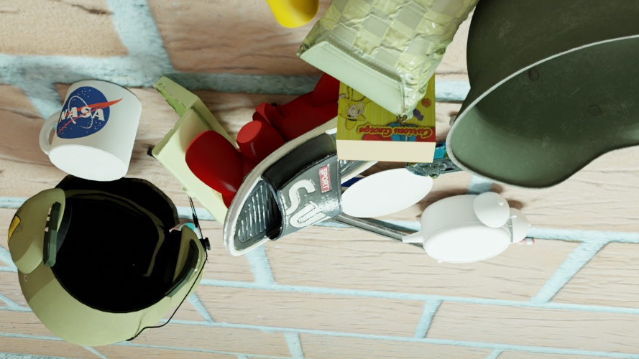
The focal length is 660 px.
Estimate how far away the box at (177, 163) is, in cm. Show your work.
Opposite edges: (161, 77), (222, 223)
Actual size ≈ 19.3 cm
Size in pixels = √((222 - 161)² + (223 - 77)²) = 158 px
Distance from the camera = focal length · actual size / size in pixels = 660 · 19.3 / 158 = 80.6 cm
